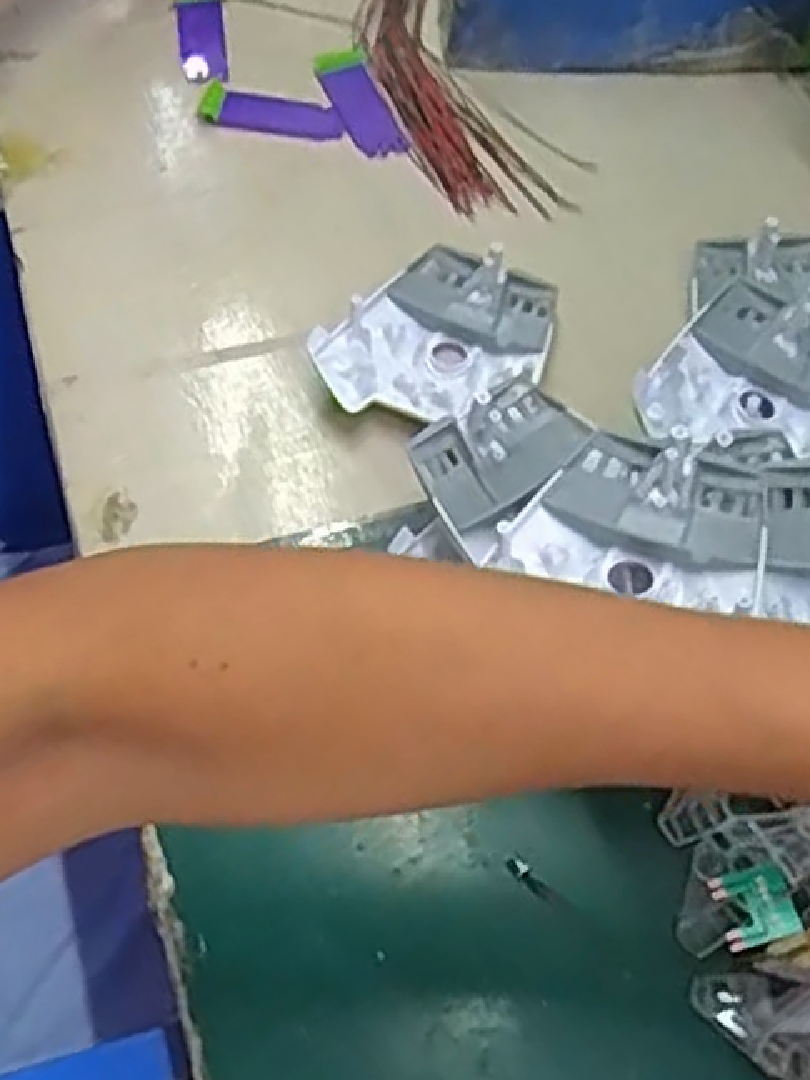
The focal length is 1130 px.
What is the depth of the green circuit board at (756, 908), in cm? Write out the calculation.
Opposite edges: (744, 868), (768, 945)
Actual size ~ 2.8 cm
Size in the image = sqrt((768 - 744)**2 + (945 - 868)**2) = 81 px
Depth = focal length * actual size / size in the image = 1130 * 2.8 / 81 = 39.1 cm
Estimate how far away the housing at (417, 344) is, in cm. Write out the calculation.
Opposite edges: (320, 377), (556, 289)
Actual size ~ 11.6 cm
Size in the image = sqrt((556 - 320)**2 + (377 - 289)**2) = 252 px
Depth = focal length * actual size / size in the image = 1130 * 11.6 / 252 = 52.0 cm
